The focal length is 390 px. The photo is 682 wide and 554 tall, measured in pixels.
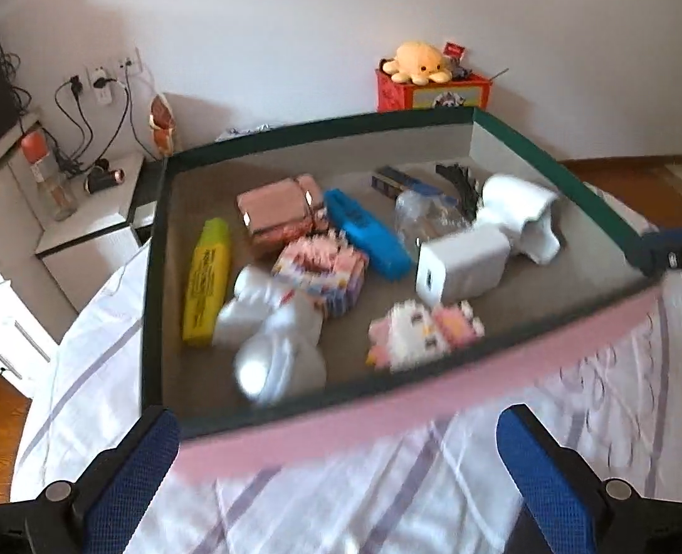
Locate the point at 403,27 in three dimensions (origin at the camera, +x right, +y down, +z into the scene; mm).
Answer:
(207, -823, 1072)

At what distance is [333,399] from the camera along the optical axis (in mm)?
133

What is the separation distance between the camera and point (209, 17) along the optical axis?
0.885m

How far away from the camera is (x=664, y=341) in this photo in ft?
0.621

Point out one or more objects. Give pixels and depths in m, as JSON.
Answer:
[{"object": "yellow tube", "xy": [206, 281], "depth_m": 0.230}, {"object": "shallow box", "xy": [154, 287], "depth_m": 0.182}, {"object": "white charger", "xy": [460, 265], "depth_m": 0.195}, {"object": "blue case", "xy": [369, 234], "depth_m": 0.247}, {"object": "white figurine", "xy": [275, 337], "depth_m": 0.161}]

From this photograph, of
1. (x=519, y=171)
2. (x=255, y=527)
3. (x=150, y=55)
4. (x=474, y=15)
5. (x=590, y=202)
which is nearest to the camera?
(x=255, y=527)

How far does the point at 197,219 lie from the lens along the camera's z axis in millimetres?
290

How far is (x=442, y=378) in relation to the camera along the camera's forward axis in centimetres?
14.4

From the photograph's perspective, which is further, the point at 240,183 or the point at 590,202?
the point at 240,183

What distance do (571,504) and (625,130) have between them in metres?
2.395

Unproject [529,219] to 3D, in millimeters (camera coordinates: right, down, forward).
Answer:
(120, -38, 223)

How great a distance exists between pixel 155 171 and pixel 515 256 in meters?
1.096

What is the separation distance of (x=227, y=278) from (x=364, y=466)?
0.468ft

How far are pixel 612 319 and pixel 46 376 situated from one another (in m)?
0.349

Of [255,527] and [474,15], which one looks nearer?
[255,527]

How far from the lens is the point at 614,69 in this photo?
1.347 meters

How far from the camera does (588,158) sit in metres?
1.703

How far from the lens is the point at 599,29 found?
1.187 meters
